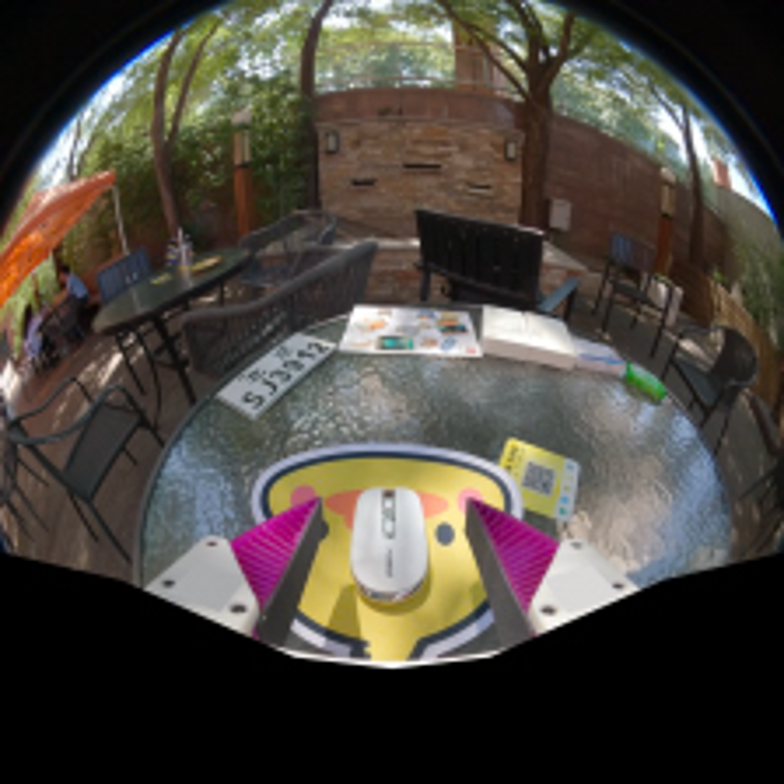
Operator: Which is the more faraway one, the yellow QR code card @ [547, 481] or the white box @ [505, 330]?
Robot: the white box
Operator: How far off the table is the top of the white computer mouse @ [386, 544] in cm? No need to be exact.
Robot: around 3 centimeters
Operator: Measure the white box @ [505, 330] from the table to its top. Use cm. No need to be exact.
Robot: around 3 centimeters
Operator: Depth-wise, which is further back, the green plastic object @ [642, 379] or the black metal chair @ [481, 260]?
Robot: the black metal chair
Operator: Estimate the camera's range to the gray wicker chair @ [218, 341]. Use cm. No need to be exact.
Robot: around 74 centimeters
